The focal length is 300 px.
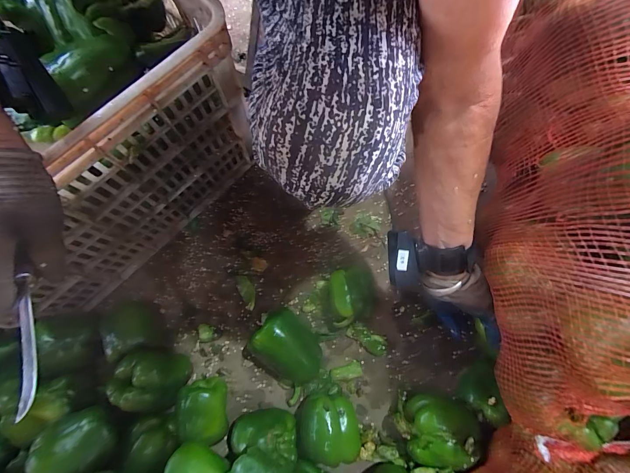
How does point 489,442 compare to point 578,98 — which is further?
point 489,442

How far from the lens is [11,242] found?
0.242 metres

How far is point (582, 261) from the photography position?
254mm

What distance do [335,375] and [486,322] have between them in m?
0.253

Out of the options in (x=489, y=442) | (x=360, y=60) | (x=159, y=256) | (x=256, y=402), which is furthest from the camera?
(x=159, y=256)

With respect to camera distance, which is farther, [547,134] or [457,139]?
[547,134]

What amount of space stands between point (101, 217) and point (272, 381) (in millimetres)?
361

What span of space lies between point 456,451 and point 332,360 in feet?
0.685

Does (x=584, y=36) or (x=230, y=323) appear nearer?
(x=584, y=36)

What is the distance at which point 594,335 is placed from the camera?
237 mm

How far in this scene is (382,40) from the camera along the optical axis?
172 millimetres

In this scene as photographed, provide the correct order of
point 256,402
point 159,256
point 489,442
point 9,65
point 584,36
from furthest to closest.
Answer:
1. point 159,256
2. point 256,402
3. point 489,442
4. point 584,36
5. point 9,65

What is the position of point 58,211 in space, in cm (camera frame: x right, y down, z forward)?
(-24.0, -2.4, 27.7)

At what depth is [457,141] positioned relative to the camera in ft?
0.928

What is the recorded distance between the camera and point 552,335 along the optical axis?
268 mm

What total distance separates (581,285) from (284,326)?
13.89 inches

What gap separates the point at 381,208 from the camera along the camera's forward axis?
0.577 m

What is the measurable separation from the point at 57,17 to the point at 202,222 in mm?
336

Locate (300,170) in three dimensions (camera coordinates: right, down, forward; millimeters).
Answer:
(-9, -41, 183)

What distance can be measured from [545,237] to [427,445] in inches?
12.75

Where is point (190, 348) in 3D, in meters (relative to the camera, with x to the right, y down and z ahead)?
(-0.216, 0.194, 0.511)

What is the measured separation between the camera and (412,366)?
1.660 feet

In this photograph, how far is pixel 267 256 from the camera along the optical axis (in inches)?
21.88
